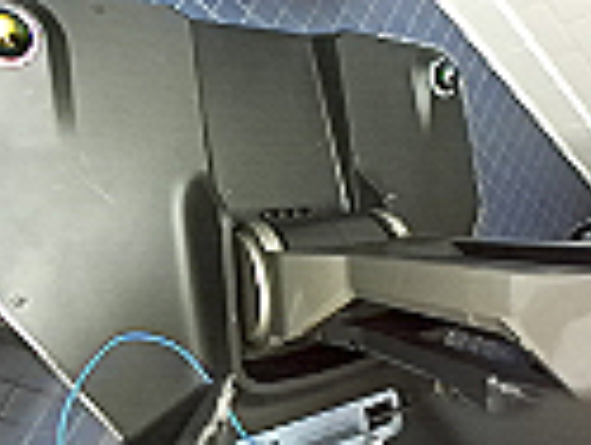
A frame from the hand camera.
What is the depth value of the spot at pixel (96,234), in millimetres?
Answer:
Around 382 millimetres.
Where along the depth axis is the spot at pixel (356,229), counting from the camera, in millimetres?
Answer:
Estimated at 426 millimetres.
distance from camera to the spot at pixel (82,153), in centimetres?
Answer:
Estimated at 39.0 centimetres.
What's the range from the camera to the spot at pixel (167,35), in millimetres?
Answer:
Roughly 447 millimetres from the viewpoint.
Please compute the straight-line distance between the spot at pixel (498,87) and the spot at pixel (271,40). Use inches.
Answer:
That's roughly 32.0 inches.
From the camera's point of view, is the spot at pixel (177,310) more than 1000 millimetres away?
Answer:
no
